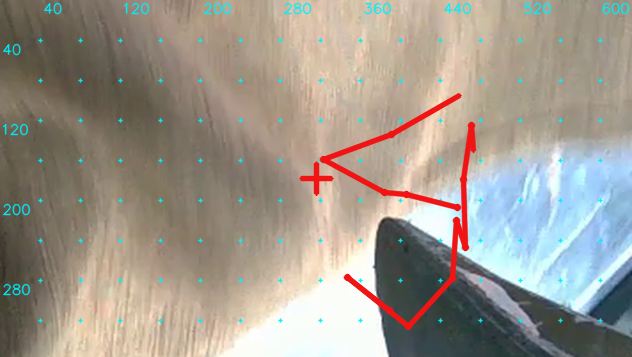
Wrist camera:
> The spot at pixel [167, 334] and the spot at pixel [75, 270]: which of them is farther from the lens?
The more distant is the spot at pixel [167, 334].
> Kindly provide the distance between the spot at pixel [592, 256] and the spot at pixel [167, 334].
They're about 203mm apart.
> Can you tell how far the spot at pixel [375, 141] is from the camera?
Its depth is about 212mm.
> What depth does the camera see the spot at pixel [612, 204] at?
Approximately 323mm.
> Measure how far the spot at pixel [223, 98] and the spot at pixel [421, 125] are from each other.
Roughly 73mm.
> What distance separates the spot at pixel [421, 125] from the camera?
It's 222mm away.
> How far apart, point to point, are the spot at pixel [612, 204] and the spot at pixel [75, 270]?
Around 235mm, point to point.
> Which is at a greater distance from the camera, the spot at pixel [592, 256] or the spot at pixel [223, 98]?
The spot at pixel [592, 256], it's more distant.
